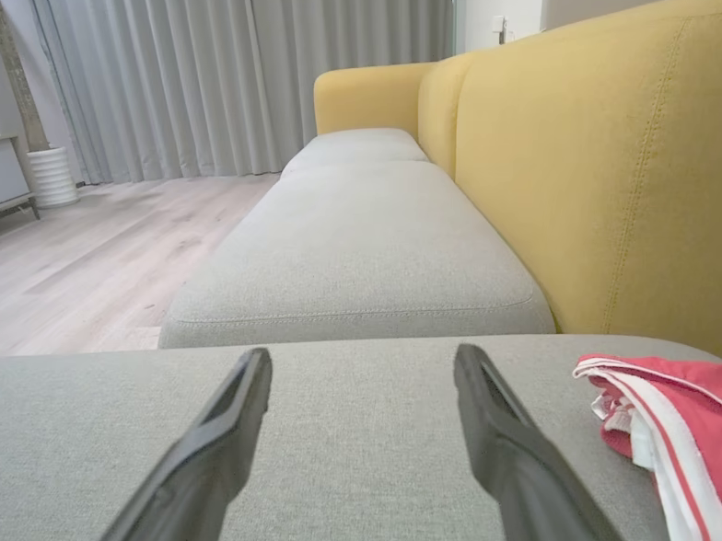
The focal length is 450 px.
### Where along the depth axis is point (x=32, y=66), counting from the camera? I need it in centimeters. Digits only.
328

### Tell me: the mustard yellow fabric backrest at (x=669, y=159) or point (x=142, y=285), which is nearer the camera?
mustard yellow fabric backrest at (x=669, y=159)

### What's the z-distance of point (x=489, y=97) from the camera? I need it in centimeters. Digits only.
110

